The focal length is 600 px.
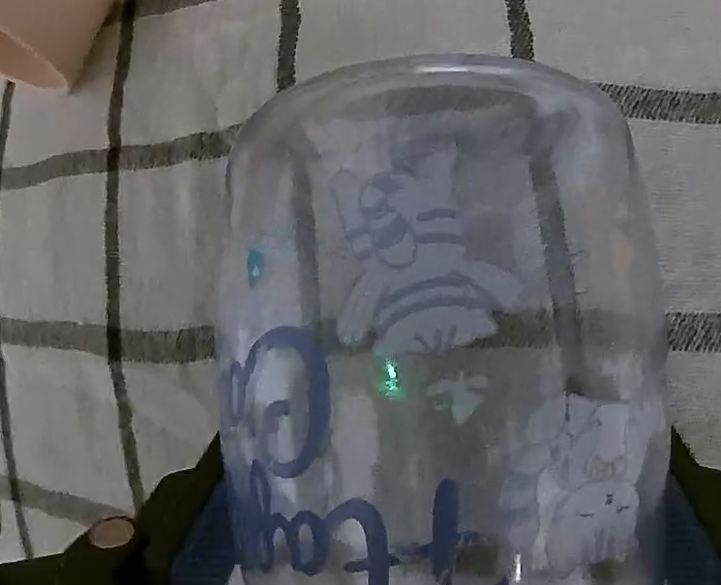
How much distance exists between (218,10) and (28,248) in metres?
0.095

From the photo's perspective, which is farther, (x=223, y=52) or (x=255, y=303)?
(x=223, y=52)

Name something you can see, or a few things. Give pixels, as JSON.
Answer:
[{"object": "clear plastic cup", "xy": [435, 416]}]

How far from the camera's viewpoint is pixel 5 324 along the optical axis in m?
0.172

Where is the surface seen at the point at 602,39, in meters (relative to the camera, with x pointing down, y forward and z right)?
(-0.059, 0.121, 0.055)

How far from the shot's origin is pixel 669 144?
114mm

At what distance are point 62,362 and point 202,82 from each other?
0.297ft

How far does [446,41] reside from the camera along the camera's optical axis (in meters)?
0.133

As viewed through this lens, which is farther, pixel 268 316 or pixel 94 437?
pixel 94 437

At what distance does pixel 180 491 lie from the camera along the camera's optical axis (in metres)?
0.090

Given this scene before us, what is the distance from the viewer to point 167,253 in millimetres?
152

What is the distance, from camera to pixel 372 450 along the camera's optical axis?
58 millimetres

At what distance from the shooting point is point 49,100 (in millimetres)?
176

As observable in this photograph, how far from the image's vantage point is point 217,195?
149 millimetres

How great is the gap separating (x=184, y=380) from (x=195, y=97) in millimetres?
76

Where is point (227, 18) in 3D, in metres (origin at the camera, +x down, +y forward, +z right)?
(-0.077, 0.155, -0.040)

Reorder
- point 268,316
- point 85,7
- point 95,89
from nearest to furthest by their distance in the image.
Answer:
point 268,316
point 85,7
point 95,89

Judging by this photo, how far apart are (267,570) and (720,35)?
141mm
